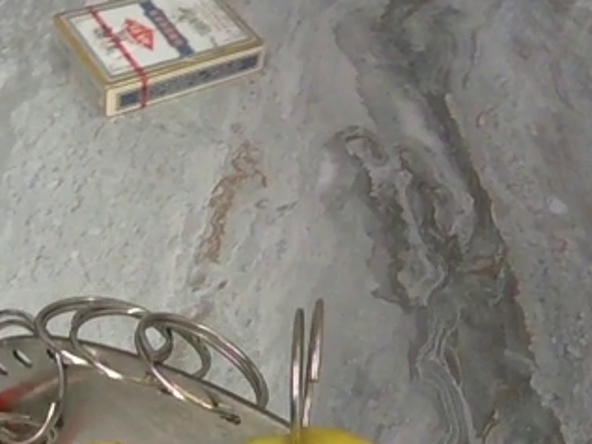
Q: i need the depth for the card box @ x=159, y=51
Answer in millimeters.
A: 348 mm.
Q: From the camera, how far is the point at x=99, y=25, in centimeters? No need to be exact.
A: 35 cm.
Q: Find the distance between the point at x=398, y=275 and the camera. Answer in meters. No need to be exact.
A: 0.31 m.
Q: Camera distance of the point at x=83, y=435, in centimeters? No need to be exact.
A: 20 cm.
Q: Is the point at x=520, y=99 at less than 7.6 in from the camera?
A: No.
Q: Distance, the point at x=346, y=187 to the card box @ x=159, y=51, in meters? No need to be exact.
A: 0.11 m.
